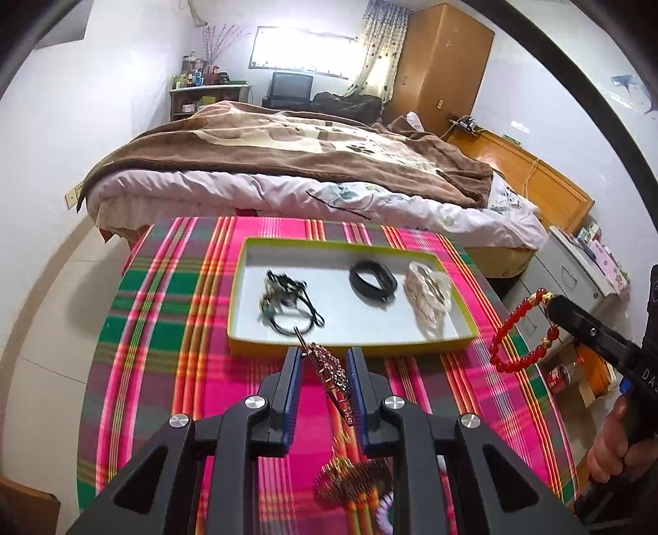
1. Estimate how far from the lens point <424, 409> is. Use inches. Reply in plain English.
It's about 8.8 inches away.
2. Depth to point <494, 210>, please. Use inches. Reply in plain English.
Somewhere near 38.6 inches.
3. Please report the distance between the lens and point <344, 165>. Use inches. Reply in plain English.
Roughly 33.1 inches from the viewpoint.
